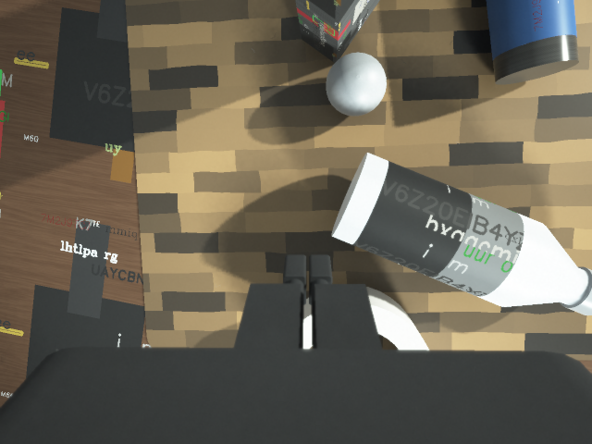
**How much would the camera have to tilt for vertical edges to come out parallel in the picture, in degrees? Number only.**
83

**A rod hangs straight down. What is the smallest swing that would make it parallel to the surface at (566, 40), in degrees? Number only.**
70

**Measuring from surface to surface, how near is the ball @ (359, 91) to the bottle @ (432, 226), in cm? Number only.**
2.8

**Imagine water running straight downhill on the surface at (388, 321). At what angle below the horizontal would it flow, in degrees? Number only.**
0

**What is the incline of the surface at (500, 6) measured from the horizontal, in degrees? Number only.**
67

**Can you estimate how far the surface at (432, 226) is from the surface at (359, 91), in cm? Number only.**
9.9

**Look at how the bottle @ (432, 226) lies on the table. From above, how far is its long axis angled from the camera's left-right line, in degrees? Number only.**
22

